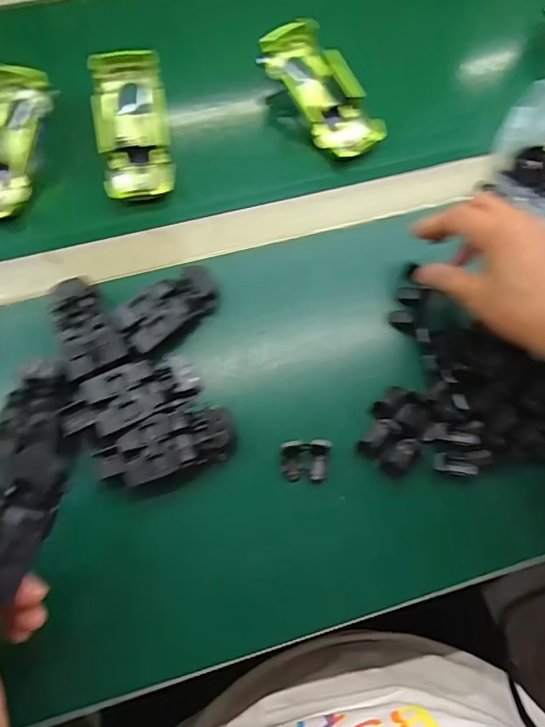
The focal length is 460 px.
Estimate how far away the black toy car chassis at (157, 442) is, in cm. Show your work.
Opposite edges: (98, 469), (233, 423)
Actual size ≈ 10.3 cm
Size in pixels = √((233 - 98)² + (469 - 423)²) = 143 px
Distance from the camera = focal length · actual size / size in pixels = 460 · 10.3 / 143 = 33.1 cm
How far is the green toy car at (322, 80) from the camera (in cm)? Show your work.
Opposite edges: (276, 28), (365, 153)
Actual size ≈ 14.7 cm
Size in pixels = √((365 - 276)² + (153 - 28)²) = 153 px
Distance from the camera = focal length · actual size / size in pixels = 460 · 14.7 / 153 = 44.2 cm
